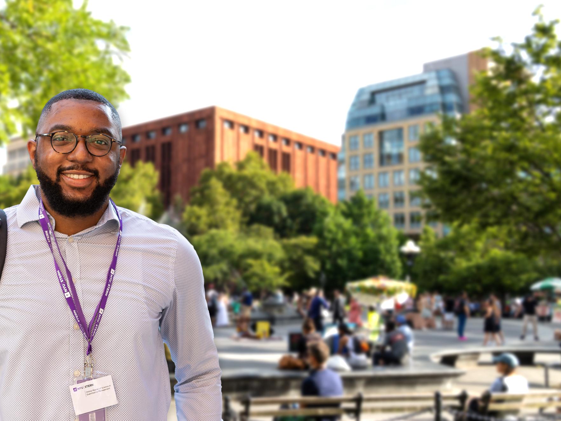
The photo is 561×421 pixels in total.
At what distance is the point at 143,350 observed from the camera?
6.27ft

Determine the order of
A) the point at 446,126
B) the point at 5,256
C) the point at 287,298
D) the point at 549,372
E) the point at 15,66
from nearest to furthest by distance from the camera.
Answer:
the point at 5,256
the point at 15,66
the point at 549,372
the point at 446,126
the point at 287,298

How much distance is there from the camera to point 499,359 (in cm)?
829

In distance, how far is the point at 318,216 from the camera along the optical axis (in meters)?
60.6

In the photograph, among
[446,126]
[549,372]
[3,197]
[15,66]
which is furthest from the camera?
[3,197]

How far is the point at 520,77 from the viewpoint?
64.8 feet

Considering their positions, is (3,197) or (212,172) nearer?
(3,197)

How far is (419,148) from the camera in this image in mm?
21891

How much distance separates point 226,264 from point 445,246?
657 inches

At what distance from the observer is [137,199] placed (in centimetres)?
5357

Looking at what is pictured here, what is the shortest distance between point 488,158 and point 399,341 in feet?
26.0

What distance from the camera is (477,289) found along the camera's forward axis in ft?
169

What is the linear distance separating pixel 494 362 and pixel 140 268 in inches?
623

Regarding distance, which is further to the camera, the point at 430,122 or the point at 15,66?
the point at 430,122

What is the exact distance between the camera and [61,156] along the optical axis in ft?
6.34

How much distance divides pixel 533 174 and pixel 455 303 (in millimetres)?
20410

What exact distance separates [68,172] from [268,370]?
1052 cm

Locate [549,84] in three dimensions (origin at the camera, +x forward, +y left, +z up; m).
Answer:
(18.93, -7.44, 3.49)

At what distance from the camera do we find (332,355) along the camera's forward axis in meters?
13.5

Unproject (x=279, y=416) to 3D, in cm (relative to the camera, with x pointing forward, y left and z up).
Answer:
(761, 1, -236)

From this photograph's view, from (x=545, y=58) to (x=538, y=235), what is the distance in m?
5.10

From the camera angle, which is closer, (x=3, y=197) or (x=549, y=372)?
(x=549, y=372)

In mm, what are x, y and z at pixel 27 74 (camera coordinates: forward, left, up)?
(9198, 3587, 1933)
